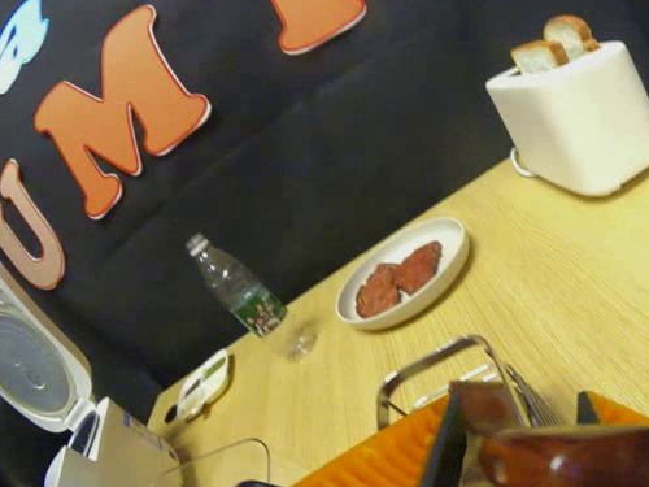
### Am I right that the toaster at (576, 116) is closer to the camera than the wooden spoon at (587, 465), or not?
no

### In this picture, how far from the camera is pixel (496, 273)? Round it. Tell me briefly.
Around 0.40 m.

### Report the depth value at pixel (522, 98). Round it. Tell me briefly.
Around 0.36 m.

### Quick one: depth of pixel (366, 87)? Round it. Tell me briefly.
Pixel (366, 87) sits about 0.64 m away.

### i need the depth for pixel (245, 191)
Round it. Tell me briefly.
It's about 0.73 m away.

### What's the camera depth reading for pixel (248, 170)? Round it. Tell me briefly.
Close to 0.72 m.

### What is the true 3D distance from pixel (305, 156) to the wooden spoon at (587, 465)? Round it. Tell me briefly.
That's roughly 0.68 m.

